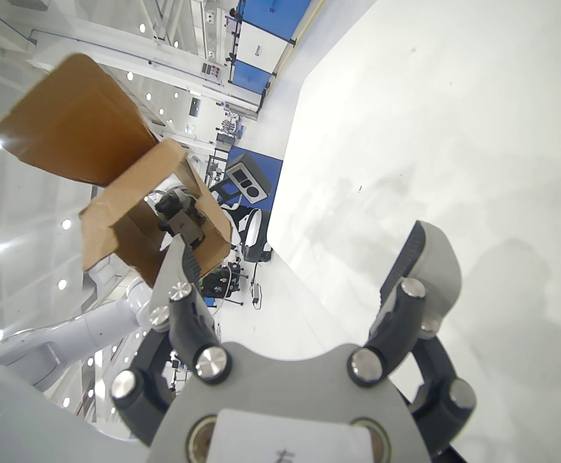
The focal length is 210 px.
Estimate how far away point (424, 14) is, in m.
0.289
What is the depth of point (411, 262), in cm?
8.2
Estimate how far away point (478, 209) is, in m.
0.185
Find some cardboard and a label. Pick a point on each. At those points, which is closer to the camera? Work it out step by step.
Cardboard: at (76, 127), depth ≈ 12.6 cm
Label: at (242, 438), depth ≈ 4.3 cm
Compare the depths: 4.3 < 12.6
Closer: label
